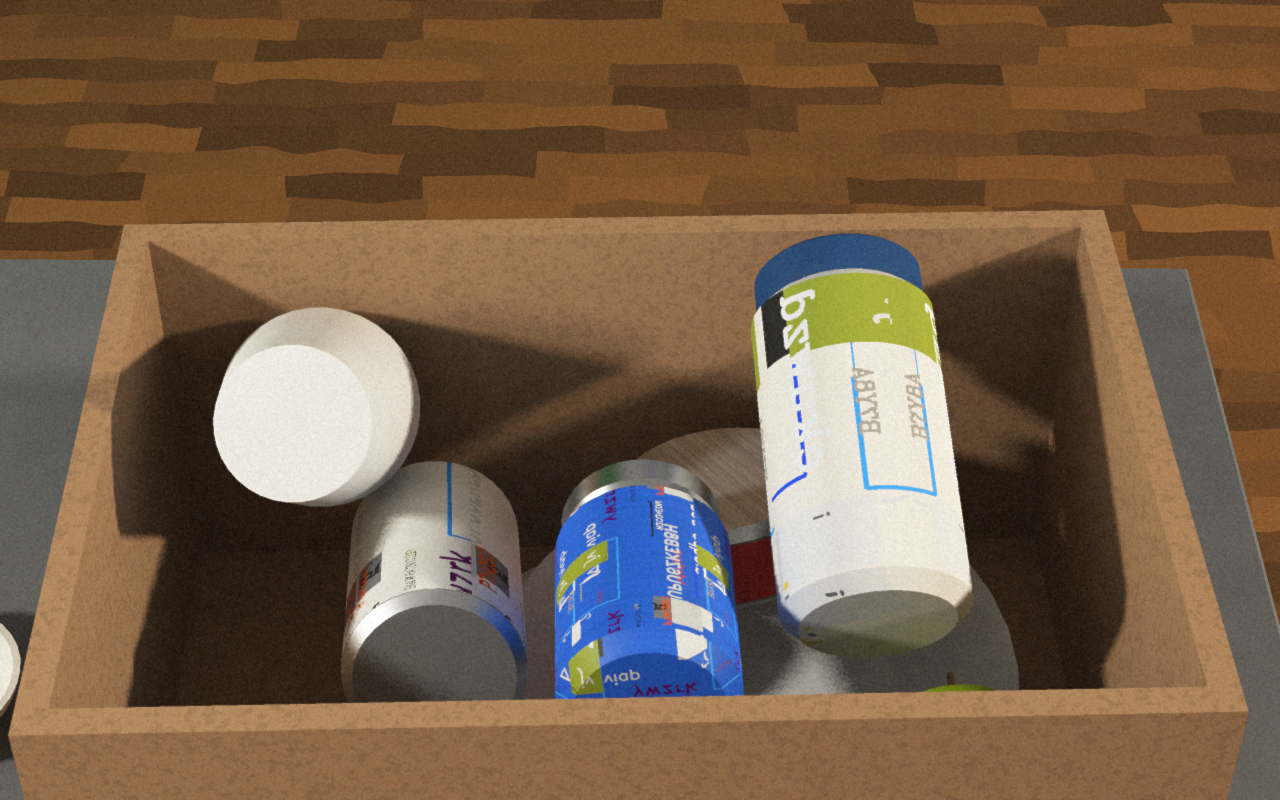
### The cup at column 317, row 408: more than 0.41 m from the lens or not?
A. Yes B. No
A

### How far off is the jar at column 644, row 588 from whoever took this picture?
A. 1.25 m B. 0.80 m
B

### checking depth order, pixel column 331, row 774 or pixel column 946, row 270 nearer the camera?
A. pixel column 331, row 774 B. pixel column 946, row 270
A

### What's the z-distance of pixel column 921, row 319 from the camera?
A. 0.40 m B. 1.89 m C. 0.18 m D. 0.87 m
D

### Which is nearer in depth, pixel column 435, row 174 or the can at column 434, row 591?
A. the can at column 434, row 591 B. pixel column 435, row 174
A

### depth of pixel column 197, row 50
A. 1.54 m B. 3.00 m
B

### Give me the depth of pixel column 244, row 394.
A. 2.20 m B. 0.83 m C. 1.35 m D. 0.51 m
B

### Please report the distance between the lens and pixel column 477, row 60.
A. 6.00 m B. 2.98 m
B

